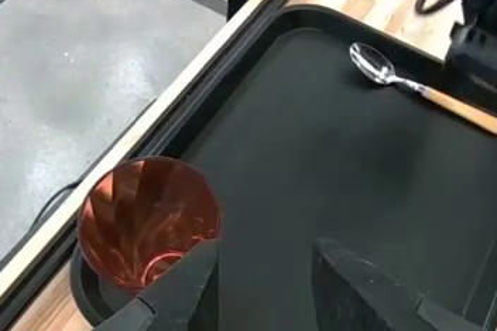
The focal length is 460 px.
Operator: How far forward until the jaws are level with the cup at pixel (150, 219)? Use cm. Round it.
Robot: 22
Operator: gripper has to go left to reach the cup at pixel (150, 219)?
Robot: Yes.
